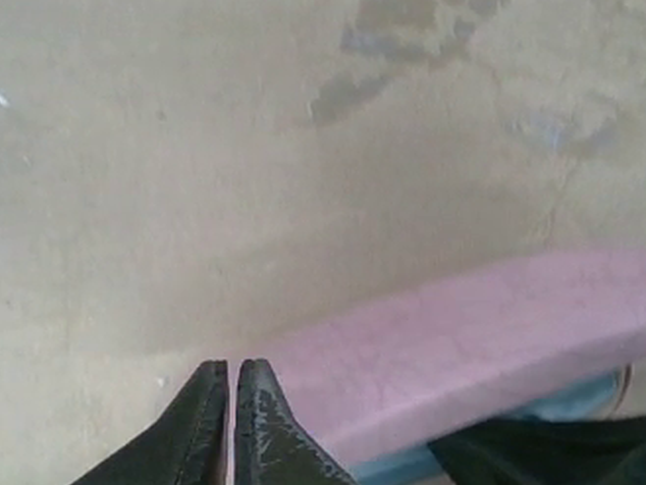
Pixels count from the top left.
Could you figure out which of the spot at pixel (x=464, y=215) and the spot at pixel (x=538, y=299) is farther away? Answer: the spot at pixel (x=464, y=215)
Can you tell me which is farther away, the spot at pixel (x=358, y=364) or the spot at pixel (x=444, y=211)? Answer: the spot at pixel (x=444, y=211)
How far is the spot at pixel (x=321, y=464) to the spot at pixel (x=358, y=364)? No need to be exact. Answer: around 104 mm
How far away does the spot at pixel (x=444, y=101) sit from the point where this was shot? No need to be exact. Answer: around 283 mm
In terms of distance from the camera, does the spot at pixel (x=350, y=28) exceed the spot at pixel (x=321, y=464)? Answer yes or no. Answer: yes
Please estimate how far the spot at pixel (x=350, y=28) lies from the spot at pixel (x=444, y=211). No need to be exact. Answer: around 74 mm
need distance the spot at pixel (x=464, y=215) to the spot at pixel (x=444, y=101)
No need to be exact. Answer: around 42 mm
